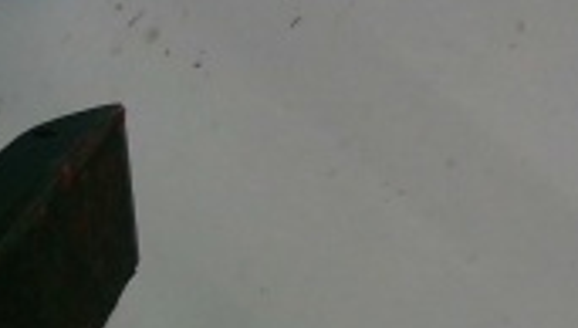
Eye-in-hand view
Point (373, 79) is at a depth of 269 millimetres.
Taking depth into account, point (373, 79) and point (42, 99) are 128 millimetres apart.
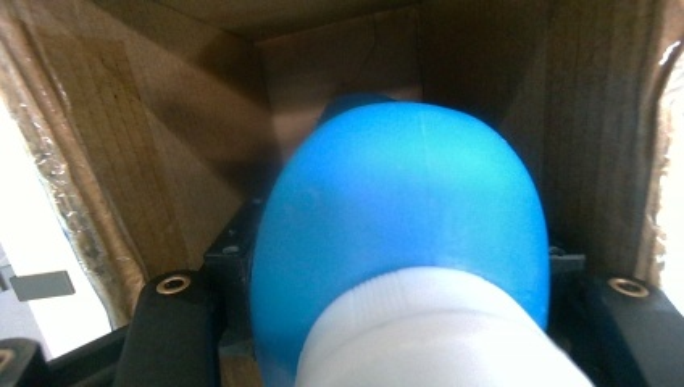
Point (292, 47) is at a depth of 207 millimetres.
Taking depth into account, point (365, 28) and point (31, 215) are 270 millimetres apart.
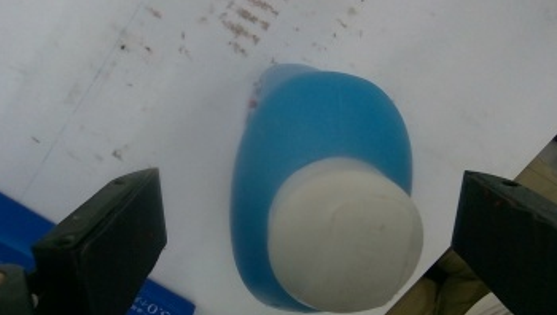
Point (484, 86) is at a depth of 270 millimetres.
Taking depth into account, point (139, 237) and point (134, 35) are 202 millimetres apart.
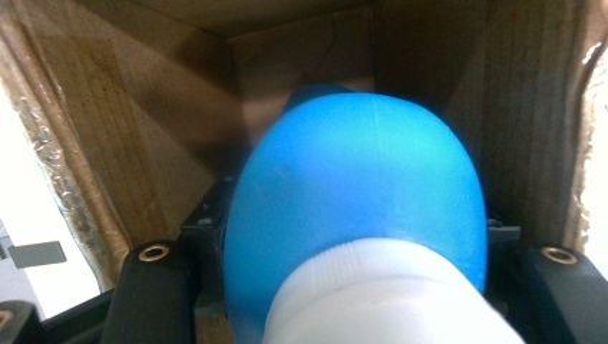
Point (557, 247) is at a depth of 72 millimetres.
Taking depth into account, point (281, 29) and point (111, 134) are 156 millimetres apart.
